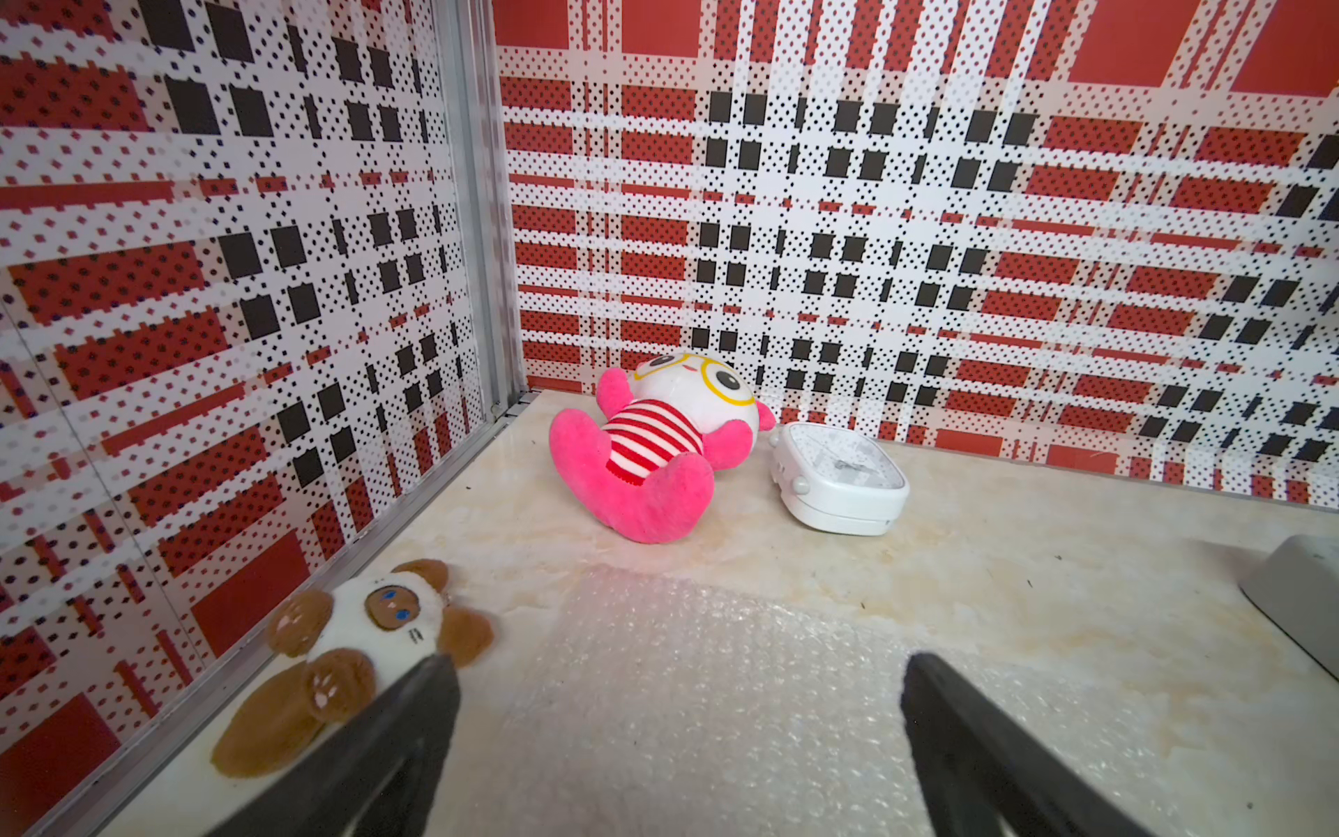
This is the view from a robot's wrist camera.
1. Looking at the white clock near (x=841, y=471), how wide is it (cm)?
10.2
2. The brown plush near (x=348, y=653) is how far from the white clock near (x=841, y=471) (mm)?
309
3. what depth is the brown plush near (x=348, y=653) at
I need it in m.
0.215
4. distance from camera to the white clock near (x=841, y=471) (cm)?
34.8
